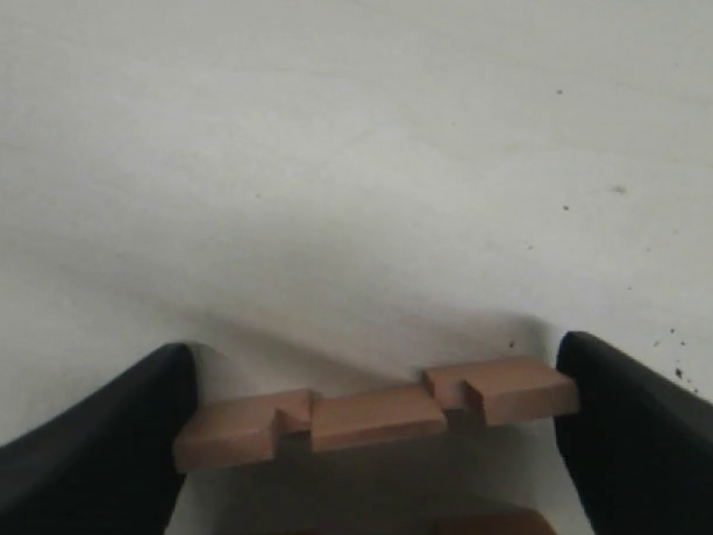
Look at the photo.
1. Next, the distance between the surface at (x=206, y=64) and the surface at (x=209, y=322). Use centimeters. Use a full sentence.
Measured in 3D, the distance from the surface at (x=206, y=64) to the surface at (x=209, y=322) is 5.6 cm.
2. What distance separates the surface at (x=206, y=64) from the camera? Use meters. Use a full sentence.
The surface at (x=206, y=64) appears at a camera distance of 0.124 m.
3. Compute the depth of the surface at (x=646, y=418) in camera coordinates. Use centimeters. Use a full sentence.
The surface at (x=646, y=418) is at a depth of 8.7 cm.
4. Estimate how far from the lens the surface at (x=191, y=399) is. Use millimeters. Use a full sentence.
The z-distance from the camera to the surface at (x=191, y=399) is 117 mm.
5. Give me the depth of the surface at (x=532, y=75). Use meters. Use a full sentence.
The camera is separated from the surface at (x=532, y=75) by 0.128 m.
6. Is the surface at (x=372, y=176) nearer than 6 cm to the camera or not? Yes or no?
No.
